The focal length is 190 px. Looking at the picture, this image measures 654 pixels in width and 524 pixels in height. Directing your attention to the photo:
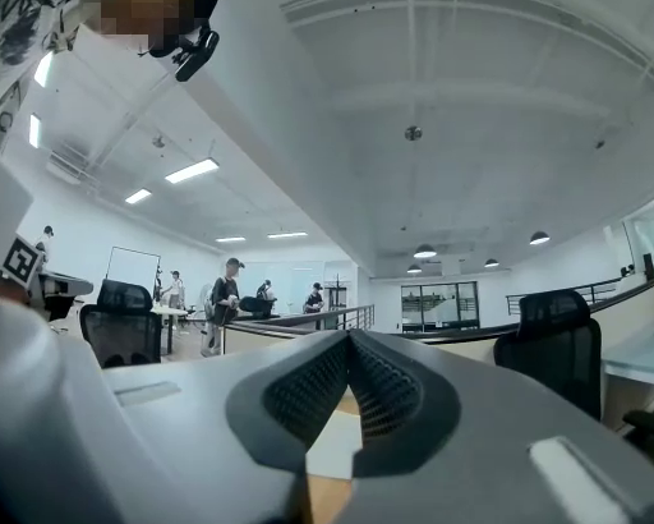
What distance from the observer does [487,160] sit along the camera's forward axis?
7.865ft

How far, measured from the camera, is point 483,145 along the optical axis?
7.020 ft

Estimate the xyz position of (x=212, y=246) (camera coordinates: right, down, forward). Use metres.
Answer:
(-3.990, -0.474, 6.350)

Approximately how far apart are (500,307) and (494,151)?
5.486m

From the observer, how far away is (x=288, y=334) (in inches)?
37.90

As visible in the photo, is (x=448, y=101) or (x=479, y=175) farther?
(x=479, y=175)

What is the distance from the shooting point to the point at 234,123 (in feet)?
3.183

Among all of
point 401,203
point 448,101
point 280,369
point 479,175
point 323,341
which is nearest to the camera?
point 280,369

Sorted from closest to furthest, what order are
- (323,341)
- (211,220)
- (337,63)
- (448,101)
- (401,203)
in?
(323,341), (337,63), (448,101), (401,203), (211,220)

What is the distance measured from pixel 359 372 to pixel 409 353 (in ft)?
0.122

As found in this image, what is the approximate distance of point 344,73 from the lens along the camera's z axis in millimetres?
1593

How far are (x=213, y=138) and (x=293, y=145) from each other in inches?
86.42

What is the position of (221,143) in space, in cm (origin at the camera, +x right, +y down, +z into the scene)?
(-184.7, -192.8, 275.4)

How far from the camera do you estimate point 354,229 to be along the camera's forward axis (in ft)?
12.201

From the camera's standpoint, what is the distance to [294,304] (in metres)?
5.458

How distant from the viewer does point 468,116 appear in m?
1.774

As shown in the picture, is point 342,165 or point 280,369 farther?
point 342,165

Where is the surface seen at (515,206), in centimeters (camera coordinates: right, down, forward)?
(462.1, -125.0, 332.8)

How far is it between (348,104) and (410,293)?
596.0cm

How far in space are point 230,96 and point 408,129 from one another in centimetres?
169.0

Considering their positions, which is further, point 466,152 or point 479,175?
point 479,175

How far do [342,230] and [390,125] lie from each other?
68.24 inches

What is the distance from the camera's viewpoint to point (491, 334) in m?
0.643
